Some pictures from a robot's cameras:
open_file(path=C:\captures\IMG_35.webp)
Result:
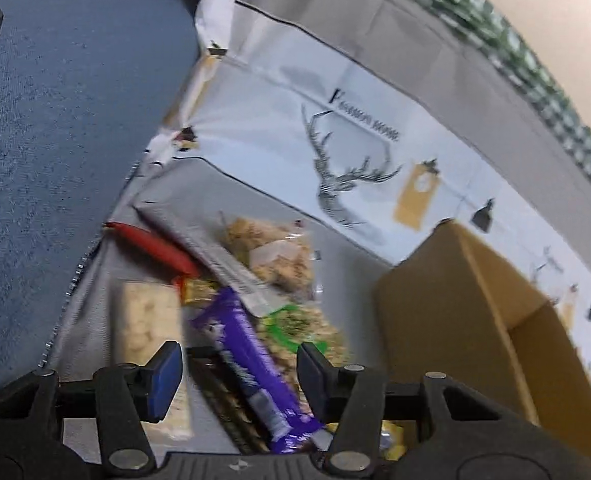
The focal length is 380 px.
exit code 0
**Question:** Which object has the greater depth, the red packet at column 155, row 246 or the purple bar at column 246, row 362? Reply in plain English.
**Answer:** The red packet is further away.

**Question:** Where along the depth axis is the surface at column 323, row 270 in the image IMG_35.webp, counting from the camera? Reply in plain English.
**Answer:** Close to 42.1 centimeters.

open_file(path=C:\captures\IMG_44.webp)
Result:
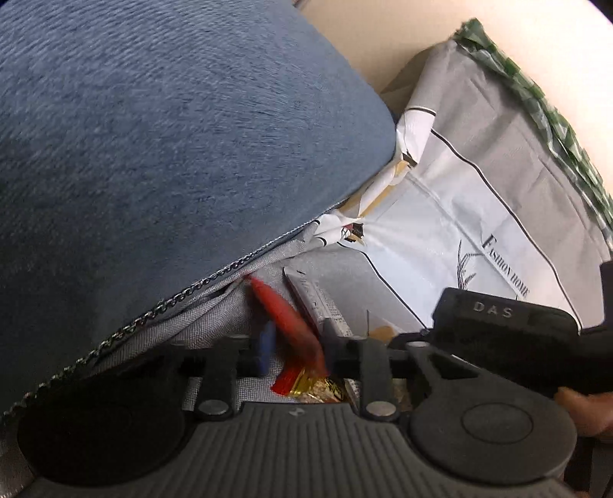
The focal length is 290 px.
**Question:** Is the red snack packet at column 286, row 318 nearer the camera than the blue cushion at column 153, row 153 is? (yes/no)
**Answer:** no

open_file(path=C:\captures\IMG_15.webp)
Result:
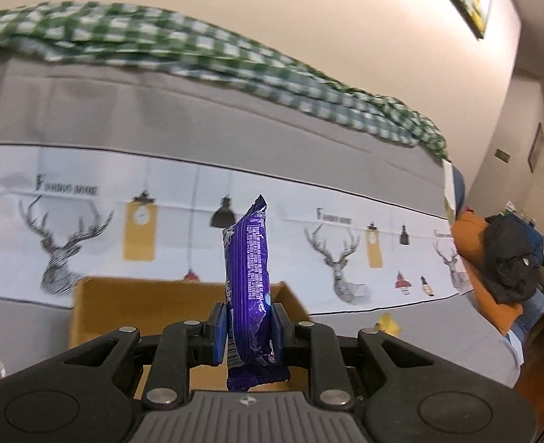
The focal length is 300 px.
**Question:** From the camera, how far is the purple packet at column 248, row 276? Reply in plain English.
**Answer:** I'd say 15.2 centimeters.

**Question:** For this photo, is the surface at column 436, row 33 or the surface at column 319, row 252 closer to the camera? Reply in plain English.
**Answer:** It looks like the surface at column 319, row 252 is nearer.

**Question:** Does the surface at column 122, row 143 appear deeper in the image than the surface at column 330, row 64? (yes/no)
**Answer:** no

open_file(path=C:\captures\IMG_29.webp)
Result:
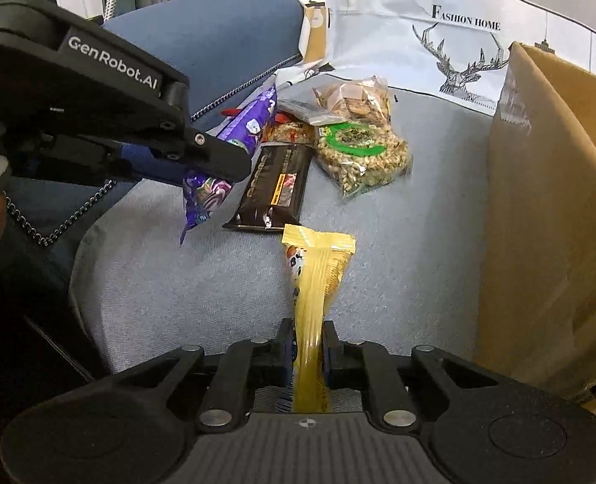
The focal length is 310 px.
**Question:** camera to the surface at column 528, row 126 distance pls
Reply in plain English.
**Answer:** That's 14.7 centimeters.

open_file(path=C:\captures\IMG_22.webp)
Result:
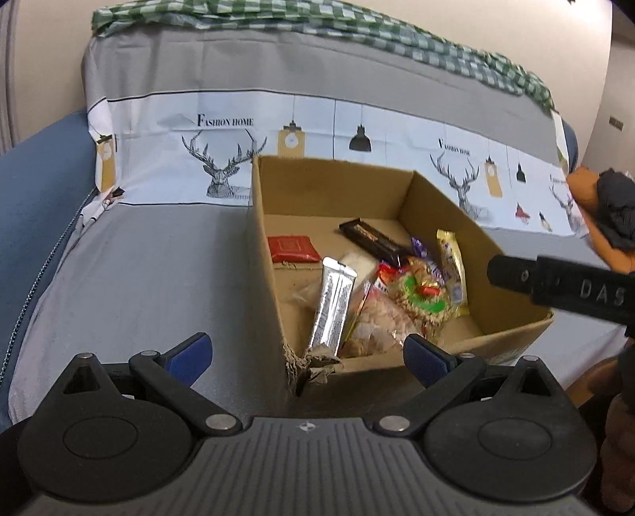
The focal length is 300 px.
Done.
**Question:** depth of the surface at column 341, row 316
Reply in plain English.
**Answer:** The depth is 28.9 centimeters.

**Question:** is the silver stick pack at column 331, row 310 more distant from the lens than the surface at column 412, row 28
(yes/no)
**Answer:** no

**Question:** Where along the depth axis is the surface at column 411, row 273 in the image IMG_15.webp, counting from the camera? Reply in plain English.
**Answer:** It's about 85.4 centimeters away.

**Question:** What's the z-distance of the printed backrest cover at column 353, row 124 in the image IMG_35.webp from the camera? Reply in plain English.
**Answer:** Its depth is about 57.6 centimeters.

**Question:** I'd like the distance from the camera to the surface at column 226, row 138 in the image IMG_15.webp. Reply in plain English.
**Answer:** Somewhere near 57.3 centimeters.

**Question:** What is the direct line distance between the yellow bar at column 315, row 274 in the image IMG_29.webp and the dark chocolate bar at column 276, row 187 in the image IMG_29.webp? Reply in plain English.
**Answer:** Approximately 11.7 centimeters.

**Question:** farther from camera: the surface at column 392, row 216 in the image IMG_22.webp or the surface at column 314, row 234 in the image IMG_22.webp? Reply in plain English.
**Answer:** That would be the surface at column 392, row 216 in the image IMG_22.webp.

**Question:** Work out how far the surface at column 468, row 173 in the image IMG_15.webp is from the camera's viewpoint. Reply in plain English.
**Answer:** 156.6 centimeters.

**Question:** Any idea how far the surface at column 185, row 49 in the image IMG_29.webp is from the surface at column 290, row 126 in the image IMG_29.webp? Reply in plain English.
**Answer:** Around 13.9 centimeters.

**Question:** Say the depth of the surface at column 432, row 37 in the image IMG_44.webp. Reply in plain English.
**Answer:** 48.0 centimeters, roughly.

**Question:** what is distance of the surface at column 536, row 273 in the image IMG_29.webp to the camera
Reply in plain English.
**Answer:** Roughly 10.2 centimeters from the viewpoint.

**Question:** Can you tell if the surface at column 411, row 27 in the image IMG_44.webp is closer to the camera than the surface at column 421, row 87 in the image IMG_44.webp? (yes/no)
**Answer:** no

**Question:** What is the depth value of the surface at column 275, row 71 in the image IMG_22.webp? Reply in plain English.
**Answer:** Depth: 55.4 centimeters.

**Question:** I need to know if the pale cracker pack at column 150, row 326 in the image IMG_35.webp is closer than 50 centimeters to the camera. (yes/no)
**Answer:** yes

